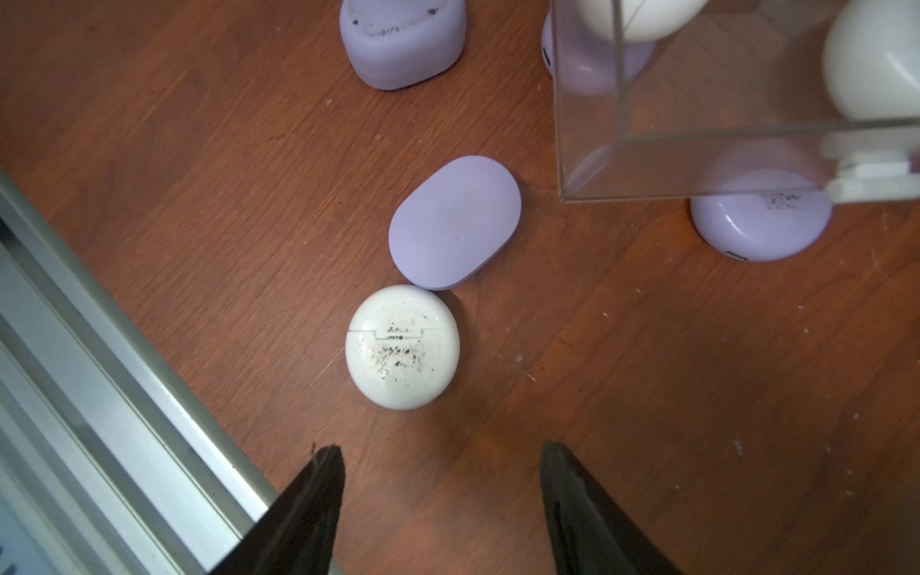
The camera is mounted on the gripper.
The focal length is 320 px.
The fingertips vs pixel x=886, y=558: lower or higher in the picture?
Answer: Higher.
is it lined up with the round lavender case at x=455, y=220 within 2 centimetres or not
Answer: No.
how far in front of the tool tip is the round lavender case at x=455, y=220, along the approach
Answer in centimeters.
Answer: 6.5 centimetres.
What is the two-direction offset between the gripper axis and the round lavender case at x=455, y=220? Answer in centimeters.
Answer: Right by 0.3 centimetres, up by 5.0 centimetres.
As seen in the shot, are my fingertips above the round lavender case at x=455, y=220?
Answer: No.
